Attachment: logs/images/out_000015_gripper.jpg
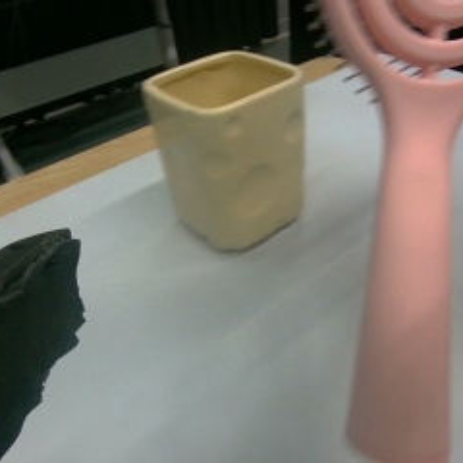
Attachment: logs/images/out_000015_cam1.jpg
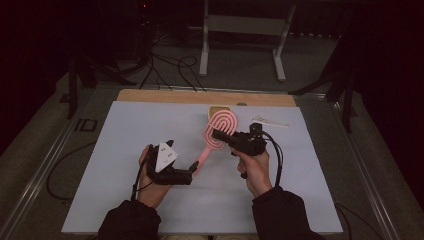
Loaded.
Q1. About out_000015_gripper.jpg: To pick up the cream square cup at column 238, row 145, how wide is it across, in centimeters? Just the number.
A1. 9.8

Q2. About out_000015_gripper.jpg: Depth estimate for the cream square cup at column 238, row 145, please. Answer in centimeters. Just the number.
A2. 24.4

